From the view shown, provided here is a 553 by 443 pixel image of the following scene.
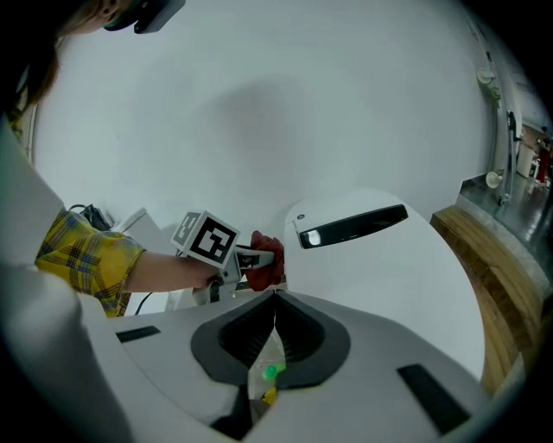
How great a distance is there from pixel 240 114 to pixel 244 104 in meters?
0.033

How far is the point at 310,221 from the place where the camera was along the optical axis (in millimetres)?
311

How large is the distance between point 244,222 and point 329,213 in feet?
1.097

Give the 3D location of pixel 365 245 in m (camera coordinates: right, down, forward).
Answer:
(0.187, 0.044, 0.243)

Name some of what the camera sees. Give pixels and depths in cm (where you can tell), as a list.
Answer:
- wooden ledge (484, 278)
- white toilet (390, 268): 19.6 cm
- black panel (351, 227): 26.7 cm
- cloth (268, 270): 28.1 cm

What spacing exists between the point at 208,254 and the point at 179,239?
1.98 inches

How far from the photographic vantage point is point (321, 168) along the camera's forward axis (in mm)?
407

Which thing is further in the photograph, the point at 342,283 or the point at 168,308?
the point at 168,308

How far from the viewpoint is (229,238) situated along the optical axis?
0.184 m

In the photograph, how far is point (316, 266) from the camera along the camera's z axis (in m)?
0.246

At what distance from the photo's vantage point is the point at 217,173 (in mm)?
404

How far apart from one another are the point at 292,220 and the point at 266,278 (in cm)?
16.5

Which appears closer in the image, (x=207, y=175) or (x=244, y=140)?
(x=244, y=140)

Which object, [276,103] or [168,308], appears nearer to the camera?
[276,103]

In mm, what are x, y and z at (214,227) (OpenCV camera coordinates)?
(-86, 4, 169)

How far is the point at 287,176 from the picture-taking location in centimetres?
42.0

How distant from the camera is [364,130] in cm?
33.4

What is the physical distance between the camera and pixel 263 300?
0.091m
